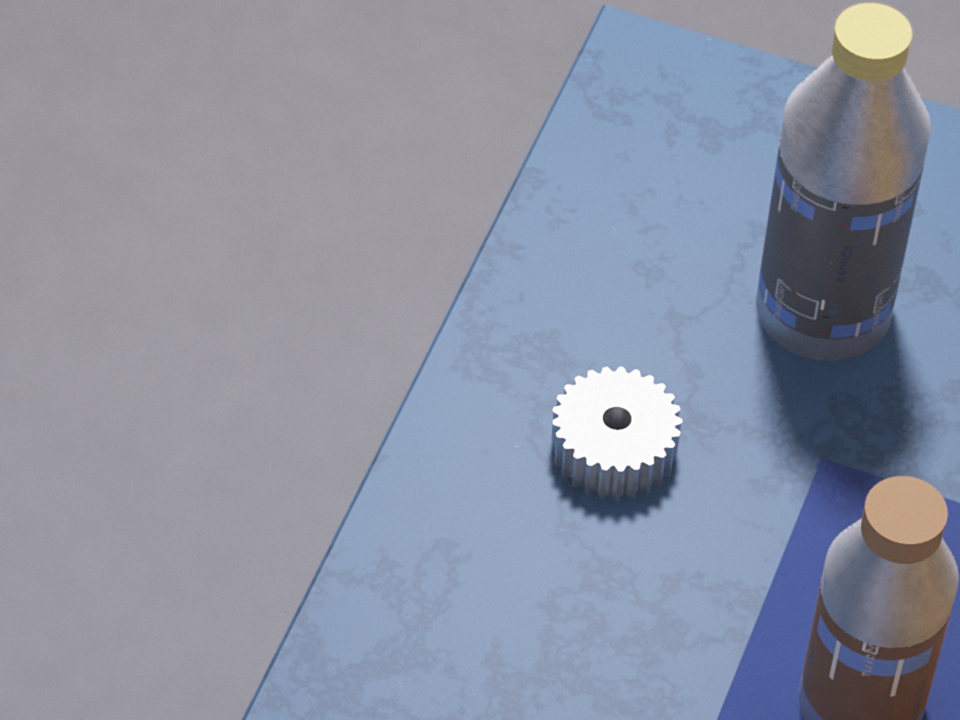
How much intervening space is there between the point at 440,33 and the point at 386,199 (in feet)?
0.642

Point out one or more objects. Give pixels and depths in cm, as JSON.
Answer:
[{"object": "gear", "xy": [615, 433], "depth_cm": 126.8}]

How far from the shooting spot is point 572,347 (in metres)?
1.322

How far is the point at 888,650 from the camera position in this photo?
1.138 metres

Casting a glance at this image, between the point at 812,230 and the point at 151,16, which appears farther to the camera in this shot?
the point at 151,16

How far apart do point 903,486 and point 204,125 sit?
60.56 inches

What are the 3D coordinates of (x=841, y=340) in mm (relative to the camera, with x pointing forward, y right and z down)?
(1310, 155, -8)

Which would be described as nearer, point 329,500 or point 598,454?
point 598,454

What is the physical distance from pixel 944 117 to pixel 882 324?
13.9cm

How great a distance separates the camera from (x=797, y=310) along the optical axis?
1301mm

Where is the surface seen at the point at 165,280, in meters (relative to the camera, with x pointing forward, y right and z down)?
(2.480, -0.256, -0.065)

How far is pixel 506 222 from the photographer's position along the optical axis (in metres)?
1.364

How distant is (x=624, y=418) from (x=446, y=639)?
0.127m

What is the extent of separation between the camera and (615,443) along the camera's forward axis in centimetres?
126.5

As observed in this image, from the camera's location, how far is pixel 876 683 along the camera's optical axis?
1157 millimetres

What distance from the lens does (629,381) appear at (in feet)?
4.215

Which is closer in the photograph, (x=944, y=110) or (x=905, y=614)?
(x=905, y=614)

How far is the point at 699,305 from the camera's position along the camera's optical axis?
52.67 inches
